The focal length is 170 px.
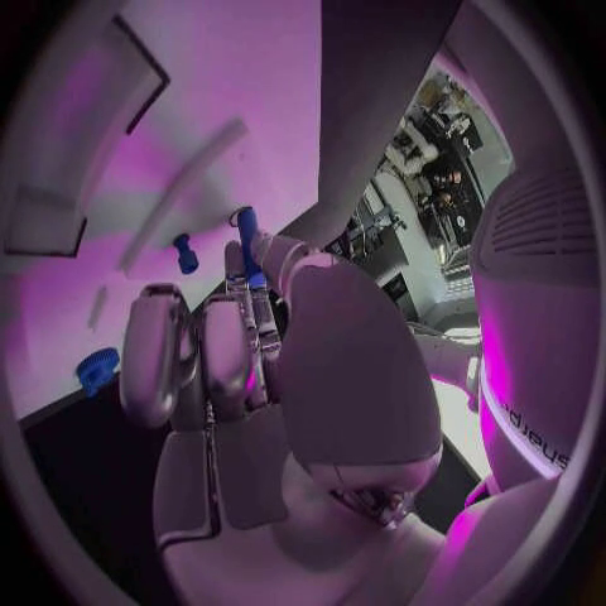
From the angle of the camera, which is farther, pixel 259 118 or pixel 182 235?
pixel 182 235

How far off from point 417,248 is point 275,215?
10.371 feet

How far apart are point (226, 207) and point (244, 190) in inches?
0.64

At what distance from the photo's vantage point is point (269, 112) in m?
0.069

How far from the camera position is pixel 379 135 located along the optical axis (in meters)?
0.152

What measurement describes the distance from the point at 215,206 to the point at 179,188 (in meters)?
0.031

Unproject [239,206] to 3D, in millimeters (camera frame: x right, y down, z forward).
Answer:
(-45, -60, 119)

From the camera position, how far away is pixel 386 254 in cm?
140.4

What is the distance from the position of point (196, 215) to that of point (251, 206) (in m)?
0.050

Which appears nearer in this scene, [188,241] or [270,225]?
[188,241]

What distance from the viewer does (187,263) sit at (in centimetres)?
9.5

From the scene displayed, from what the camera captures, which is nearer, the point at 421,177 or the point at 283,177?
the point at 283,177

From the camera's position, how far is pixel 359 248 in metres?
1.456

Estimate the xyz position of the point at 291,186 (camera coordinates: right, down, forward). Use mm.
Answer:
(-7, -89, 147)

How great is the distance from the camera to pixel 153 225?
72 mm

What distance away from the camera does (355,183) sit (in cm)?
25.3

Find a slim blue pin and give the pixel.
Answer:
(251, 244)

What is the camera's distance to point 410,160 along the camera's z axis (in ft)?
5.418
